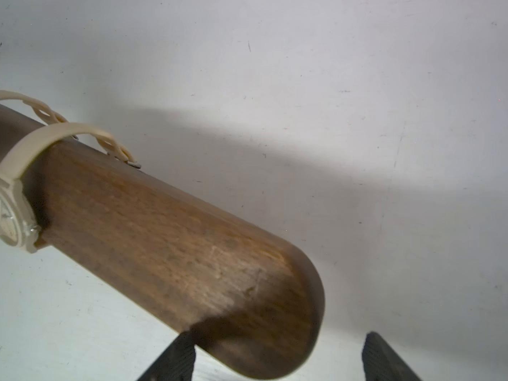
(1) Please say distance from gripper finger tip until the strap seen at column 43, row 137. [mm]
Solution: 145 mm.
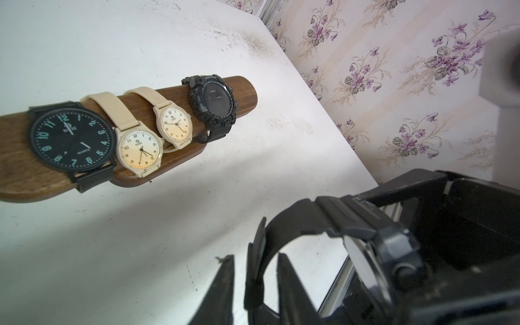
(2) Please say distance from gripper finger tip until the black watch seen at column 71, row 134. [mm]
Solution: 135 mm.
